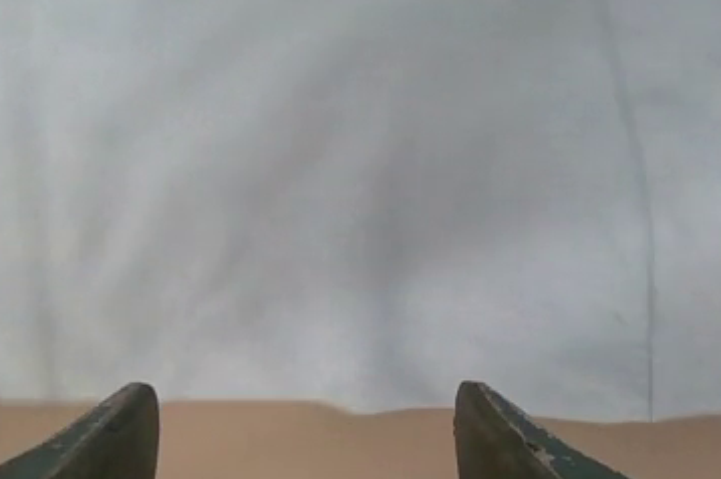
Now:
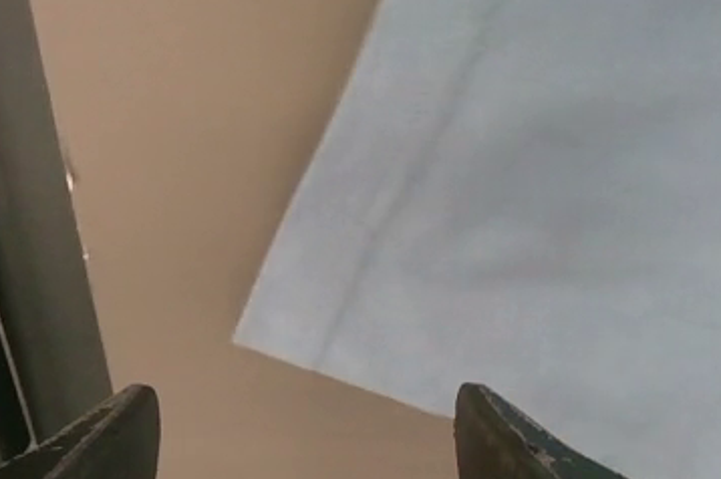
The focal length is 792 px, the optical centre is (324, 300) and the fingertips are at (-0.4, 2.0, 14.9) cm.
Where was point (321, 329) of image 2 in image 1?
[38, 361]
